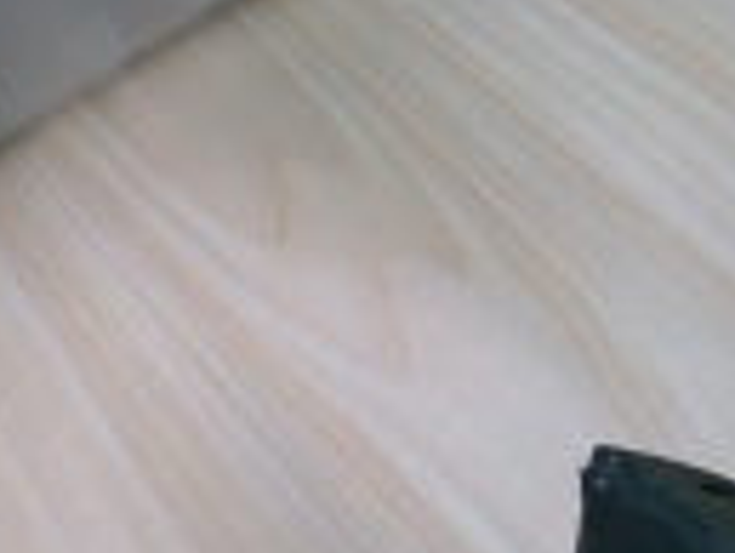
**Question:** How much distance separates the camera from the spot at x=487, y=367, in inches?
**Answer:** 9.0 in

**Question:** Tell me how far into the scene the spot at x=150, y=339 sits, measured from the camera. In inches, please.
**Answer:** 9.6 in

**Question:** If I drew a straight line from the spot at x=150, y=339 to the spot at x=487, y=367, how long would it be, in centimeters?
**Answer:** 6.5 cm

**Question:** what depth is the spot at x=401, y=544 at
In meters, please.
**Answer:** 0.208 m

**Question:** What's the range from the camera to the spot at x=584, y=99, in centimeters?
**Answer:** 26.5 cm

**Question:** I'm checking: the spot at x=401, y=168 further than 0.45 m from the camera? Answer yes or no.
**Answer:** No

